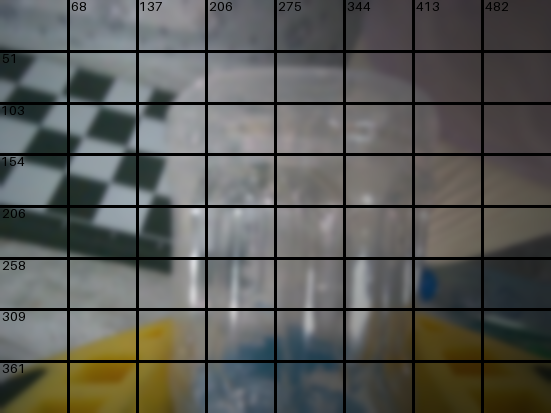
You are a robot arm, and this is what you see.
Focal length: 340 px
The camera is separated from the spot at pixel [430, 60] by 0.174 metres.
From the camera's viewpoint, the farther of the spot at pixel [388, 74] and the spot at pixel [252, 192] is the spot at pixel [388, 74].
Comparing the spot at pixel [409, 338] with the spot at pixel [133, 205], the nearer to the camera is the spot at pixel [409, 338].
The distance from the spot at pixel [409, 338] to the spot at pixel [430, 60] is 0.154 metres.
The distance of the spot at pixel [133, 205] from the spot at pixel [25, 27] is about 0.296 metres.
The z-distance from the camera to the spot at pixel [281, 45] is 0.466 metres.
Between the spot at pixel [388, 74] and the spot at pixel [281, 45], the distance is 0.300 metres.
